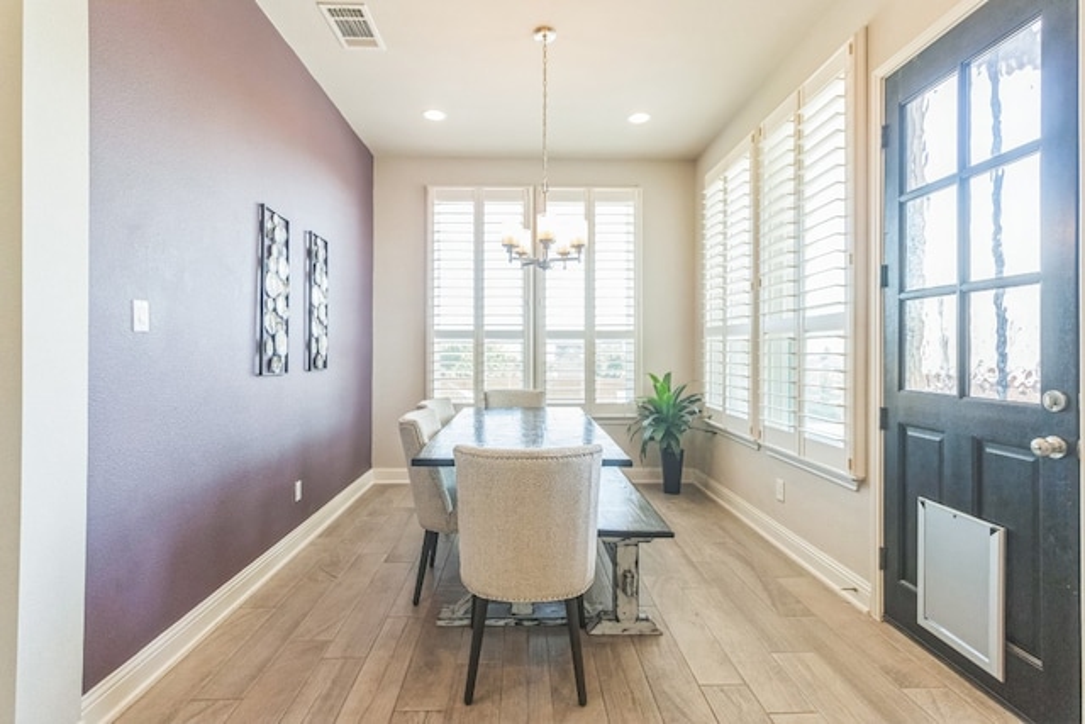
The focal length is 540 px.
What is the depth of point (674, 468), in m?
4.59
